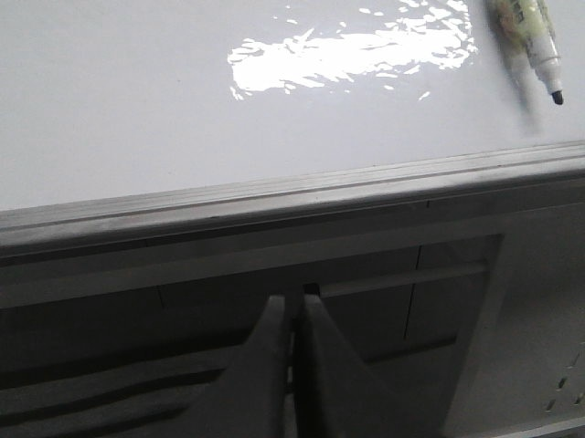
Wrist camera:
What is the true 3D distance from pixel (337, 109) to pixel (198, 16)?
Just about 0.093 m.

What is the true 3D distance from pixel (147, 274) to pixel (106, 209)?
Just about 0.055 m.

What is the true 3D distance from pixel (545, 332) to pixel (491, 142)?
Just about 0.285 m.

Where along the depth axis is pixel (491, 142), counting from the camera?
I'd estimate 0.263 m.

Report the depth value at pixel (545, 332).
Maybe 0.451 m.

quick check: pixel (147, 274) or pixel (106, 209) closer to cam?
I'd say pixel (106, 209).

